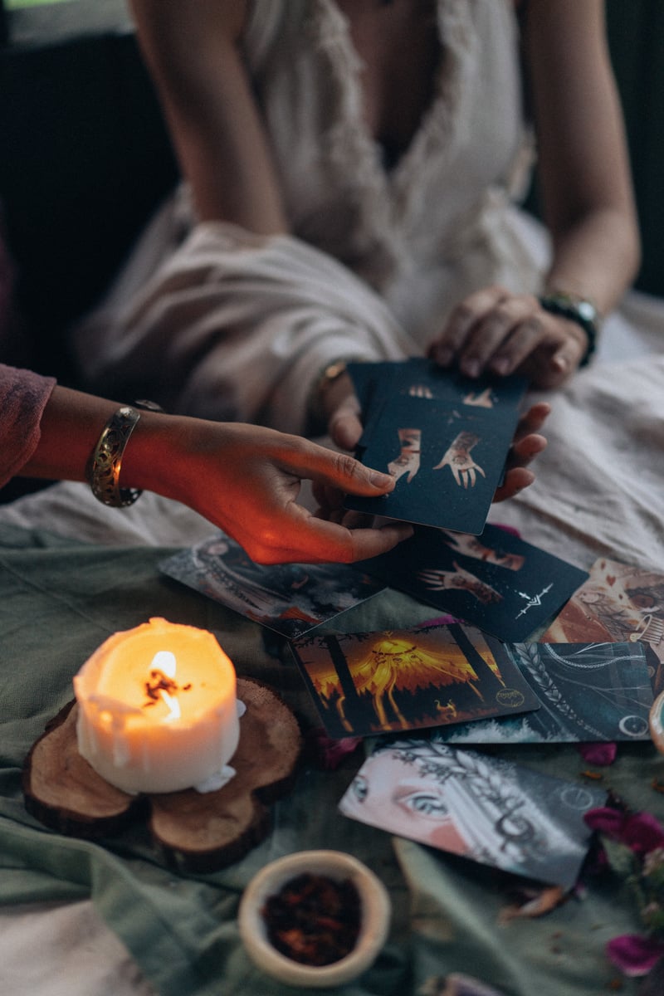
[request] Looking at this photo, what's the depth of the white candle at column 158, row 708 (inches)? No need to be exact.
[reply] 22 inches
[request] So how far away from us is the card with eye illustration at column 476, row 808 in this picture (inches)? No need to be exact.
[reply] 22 inches
[request] Give your best guess for how wide the wooden slice coaster at column 173, row 812 is. Measure in inches. No need to be exact.
[reply] 5 inches
